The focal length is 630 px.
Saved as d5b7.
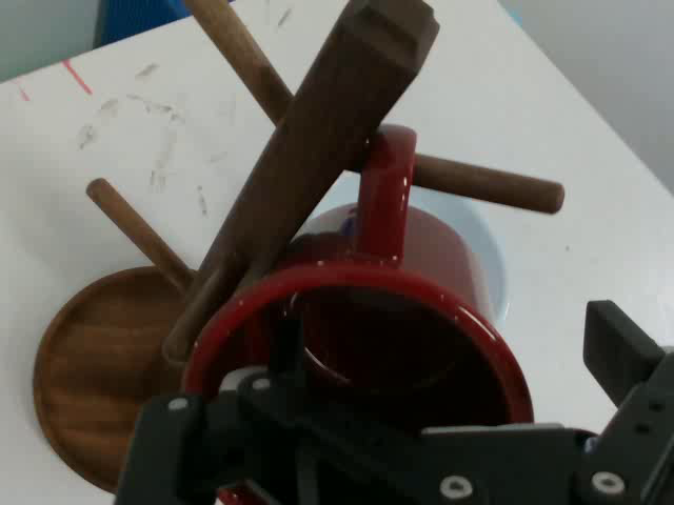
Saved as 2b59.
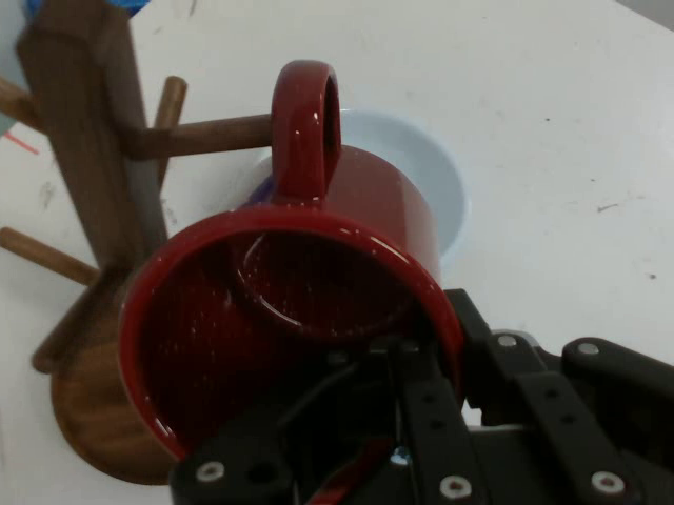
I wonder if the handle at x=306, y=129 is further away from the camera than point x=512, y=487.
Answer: yes
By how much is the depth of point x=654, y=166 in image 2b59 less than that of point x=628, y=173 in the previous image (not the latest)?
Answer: 14.3 cm
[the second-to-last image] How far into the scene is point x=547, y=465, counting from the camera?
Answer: 10.4 cm
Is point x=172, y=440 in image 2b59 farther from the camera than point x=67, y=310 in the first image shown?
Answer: no
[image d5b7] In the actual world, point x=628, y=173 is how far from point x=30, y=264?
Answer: 68.5 cm
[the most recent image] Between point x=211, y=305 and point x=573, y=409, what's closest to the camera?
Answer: point x=573, y=409
